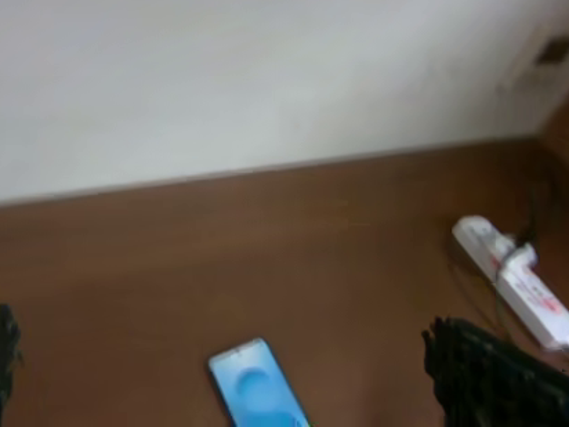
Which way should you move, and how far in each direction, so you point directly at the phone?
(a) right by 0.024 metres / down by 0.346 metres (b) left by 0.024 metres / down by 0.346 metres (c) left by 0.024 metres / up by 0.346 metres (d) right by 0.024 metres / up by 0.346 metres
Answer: a
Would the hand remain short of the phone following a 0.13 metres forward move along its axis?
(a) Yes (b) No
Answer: a
